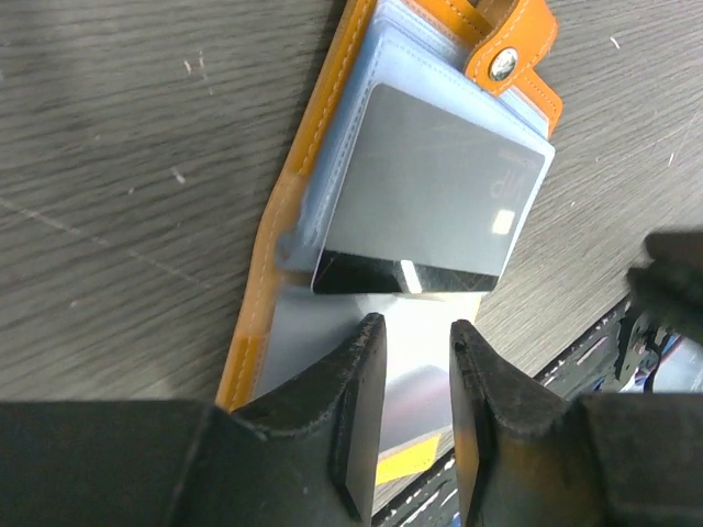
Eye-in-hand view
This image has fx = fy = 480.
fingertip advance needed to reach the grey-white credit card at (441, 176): 2.3 cm.
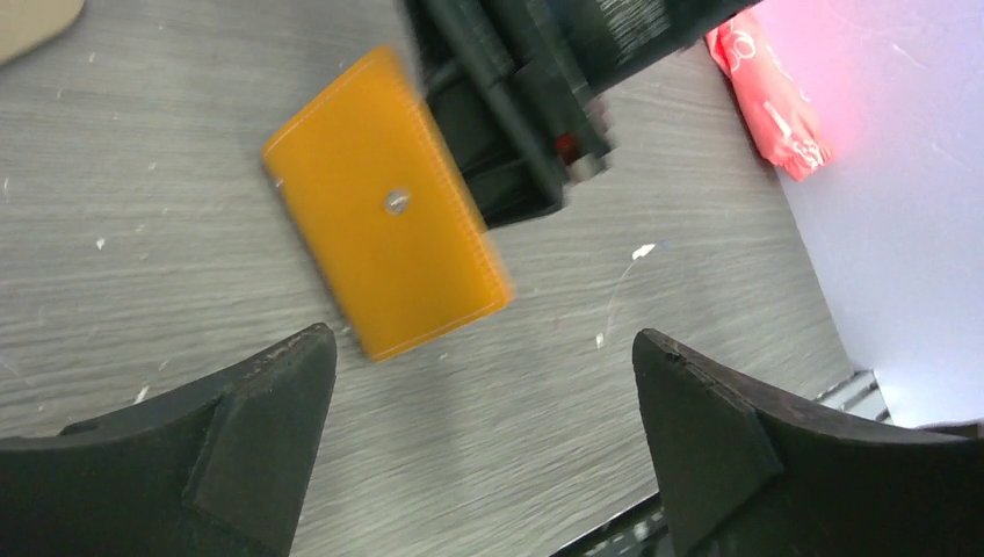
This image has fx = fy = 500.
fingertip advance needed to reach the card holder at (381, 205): 5.6 cm.
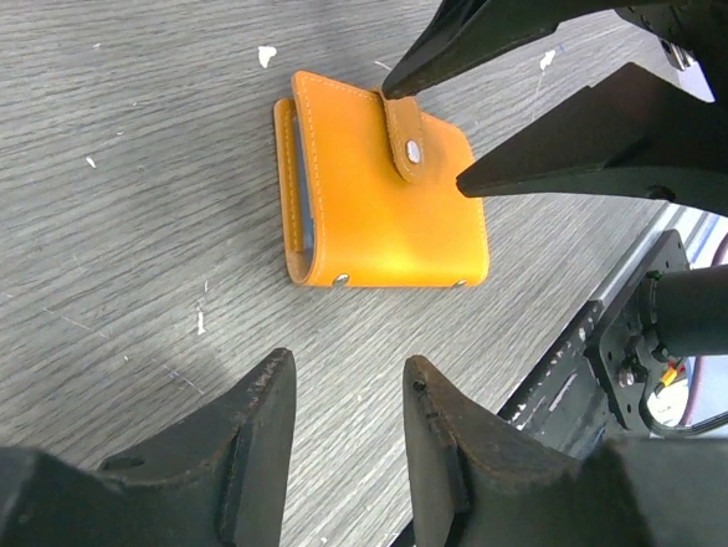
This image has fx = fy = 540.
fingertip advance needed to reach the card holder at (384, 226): 7.1 cm.
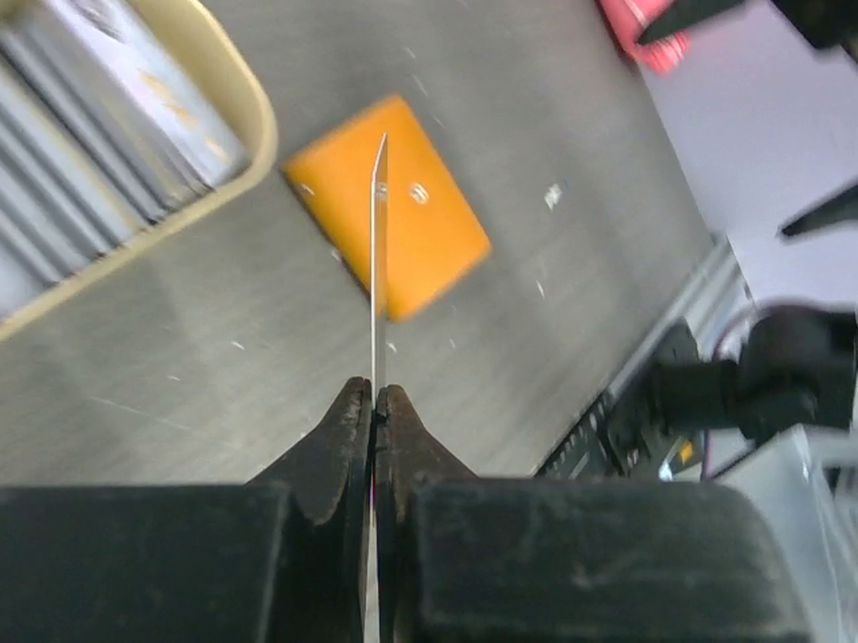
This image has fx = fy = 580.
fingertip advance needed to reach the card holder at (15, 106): 10.8 cm.
